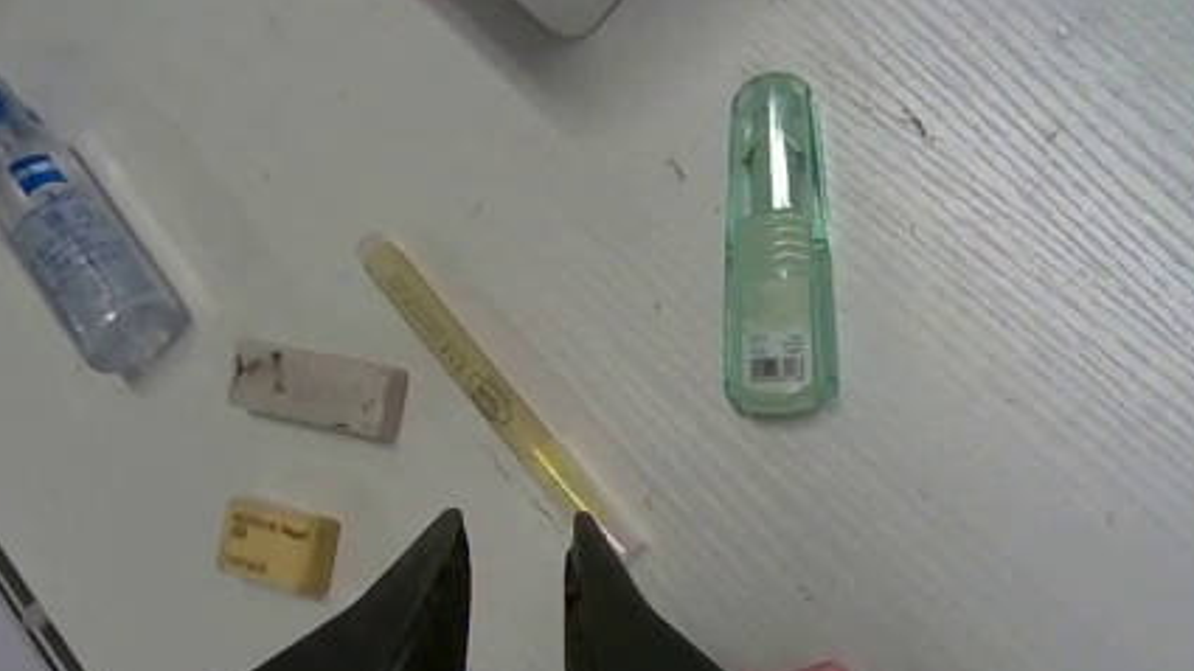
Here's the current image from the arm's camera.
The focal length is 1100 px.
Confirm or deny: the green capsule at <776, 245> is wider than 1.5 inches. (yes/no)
no
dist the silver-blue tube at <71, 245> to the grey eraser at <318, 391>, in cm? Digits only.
9.4
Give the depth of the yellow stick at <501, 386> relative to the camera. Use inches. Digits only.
11.9
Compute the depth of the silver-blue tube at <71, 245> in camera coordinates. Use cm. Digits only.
33.6
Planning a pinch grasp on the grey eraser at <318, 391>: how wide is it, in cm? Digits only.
2.2
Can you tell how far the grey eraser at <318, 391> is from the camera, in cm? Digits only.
31.8
